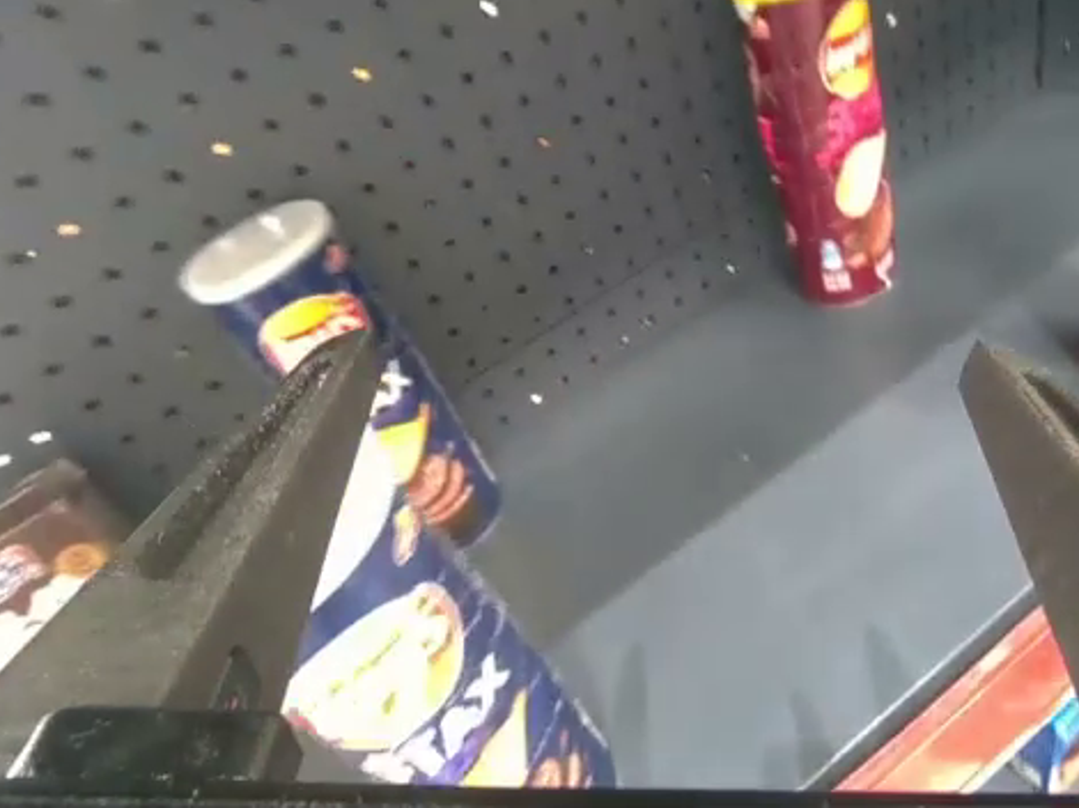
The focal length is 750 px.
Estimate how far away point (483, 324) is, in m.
0.45
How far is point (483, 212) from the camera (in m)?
0.42
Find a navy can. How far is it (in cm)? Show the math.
Pixel: (423, 692)
Edges: (319, 738), (499, 602)
Span in the image = √((499 - 319)² + (738 - 602)²) = 226 px
Physical span ≈ 6.6 cm
Distance from the camera = focal length × physical span / span in the image = 750 × 6.6 / 226 = 21.9 cm
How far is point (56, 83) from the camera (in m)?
0.30
